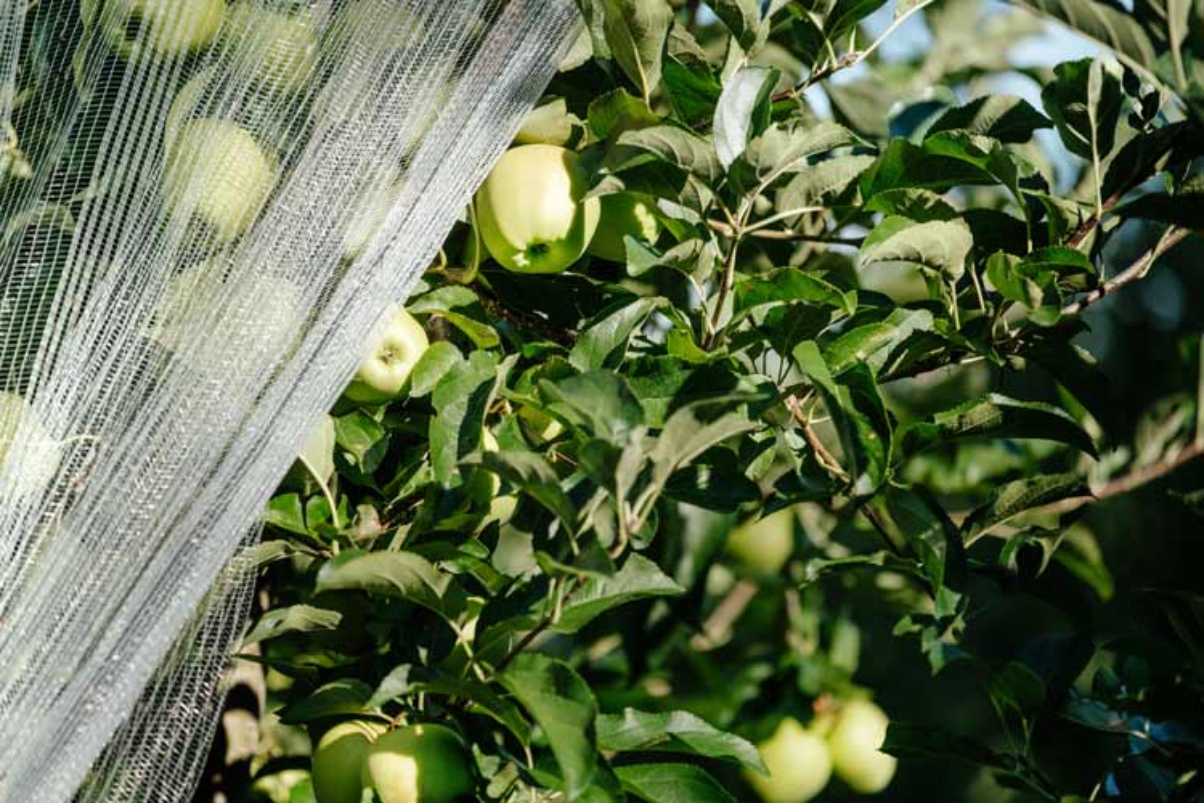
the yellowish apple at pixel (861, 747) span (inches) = 2.8
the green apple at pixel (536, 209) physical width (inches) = 2.8
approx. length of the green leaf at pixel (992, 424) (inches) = 4.1
